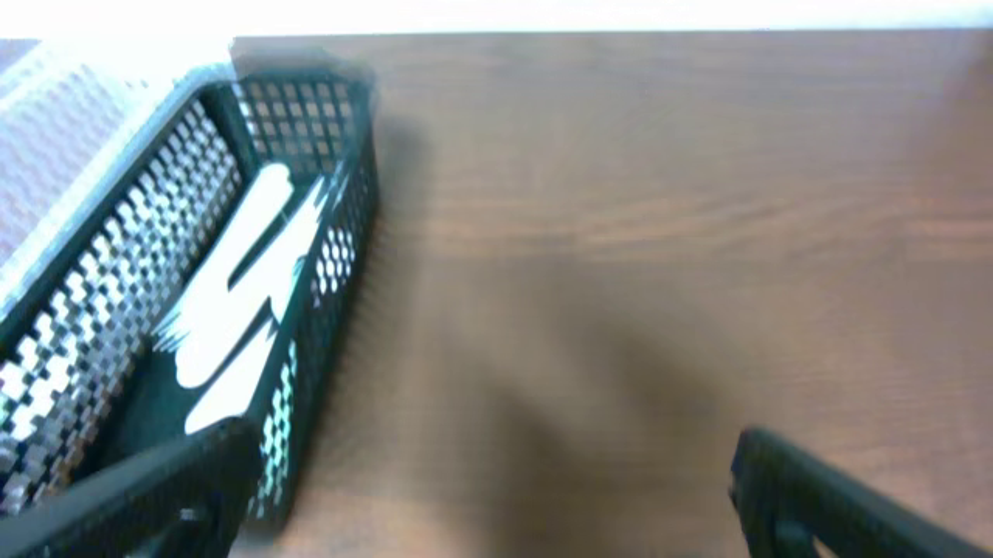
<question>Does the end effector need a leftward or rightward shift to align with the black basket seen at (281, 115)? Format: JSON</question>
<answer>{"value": "left"}</answer>
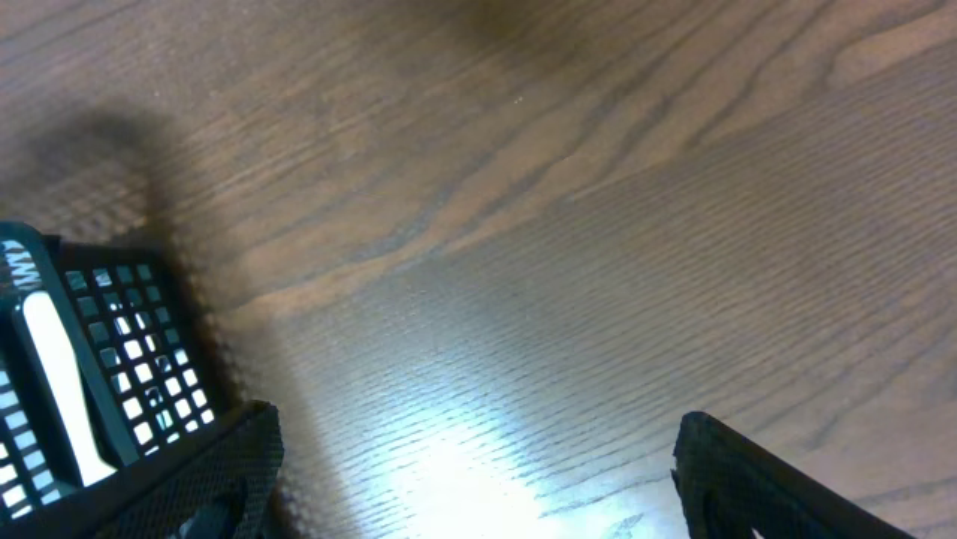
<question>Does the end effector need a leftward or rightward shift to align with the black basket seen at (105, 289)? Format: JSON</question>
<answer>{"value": "left"}</answer>
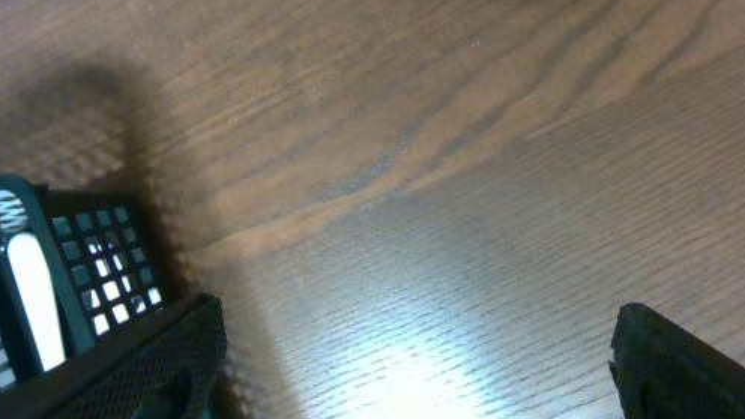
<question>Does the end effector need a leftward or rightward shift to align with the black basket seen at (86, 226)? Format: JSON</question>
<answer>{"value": "left"}</answer>
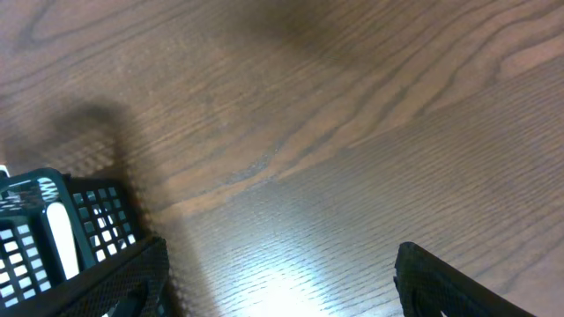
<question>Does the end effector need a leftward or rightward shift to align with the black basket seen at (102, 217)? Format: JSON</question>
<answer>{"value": "left"}</answer>
